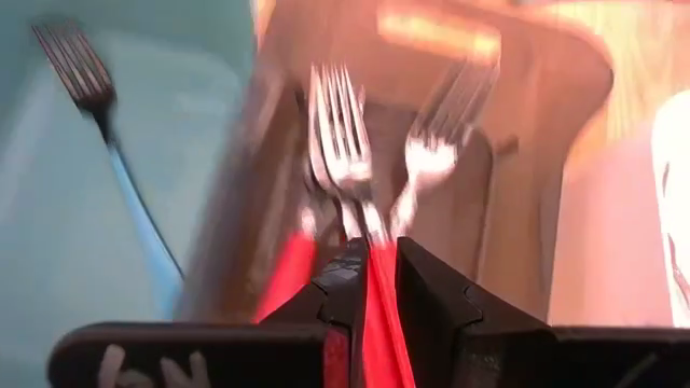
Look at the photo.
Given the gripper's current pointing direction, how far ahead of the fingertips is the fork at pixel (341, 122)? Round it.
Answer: about 10 cm
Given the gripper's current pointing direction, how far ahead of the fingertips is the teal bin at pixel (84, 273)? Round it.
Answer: about 5 cm
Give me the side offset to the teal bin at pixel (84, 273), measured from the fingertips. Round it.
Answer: left: 14 cm
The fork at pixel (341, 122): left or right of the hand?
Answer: left
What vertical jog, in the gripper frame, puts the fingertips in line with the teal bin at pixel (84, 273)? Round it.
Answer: down: 4 cm
